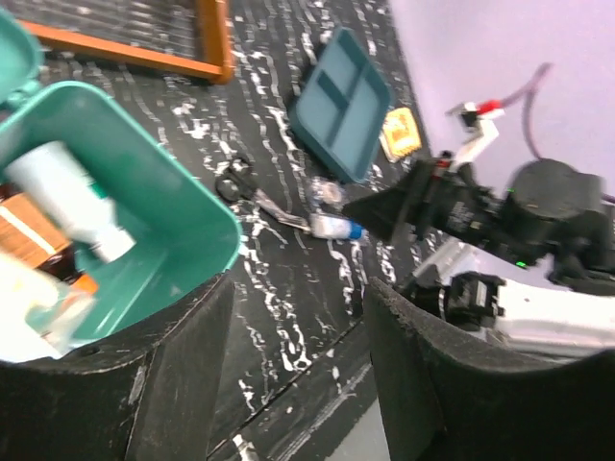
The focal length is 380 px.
Q1. Straight-line check: does the brown bottle at [31, 237] lie within 100 millimeters of the fingertips?
1. No
2. Yes
A1. 1

Q2. Could the fingertips reach the white bottle at [48, 173] by traveling at most 500 millimeters in a straight line?
1. Yes
2. No
A2. 1

